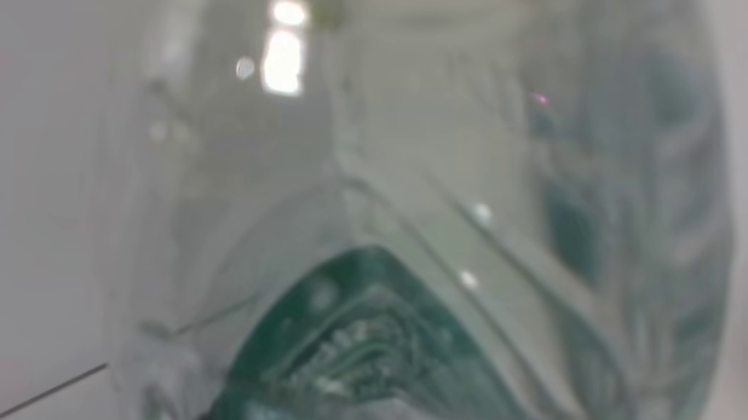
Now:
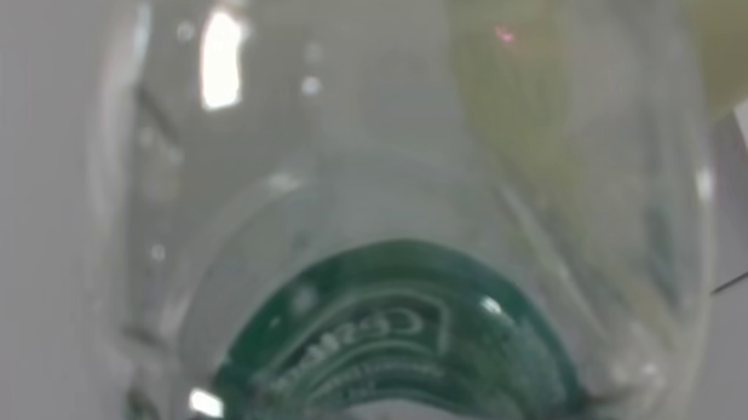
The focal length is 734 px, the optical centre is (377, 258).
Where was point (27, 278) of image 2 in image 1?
out of view
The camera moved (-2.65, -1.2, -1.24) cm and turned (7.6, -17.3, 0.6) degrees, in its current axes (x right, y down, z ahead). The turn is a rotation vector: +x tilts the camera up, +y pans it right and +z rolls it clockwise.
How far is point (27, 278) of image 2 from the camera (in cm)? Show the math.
Same point in image 1: out of view, so can't triangulate
Depth ≈ 29.6 cm
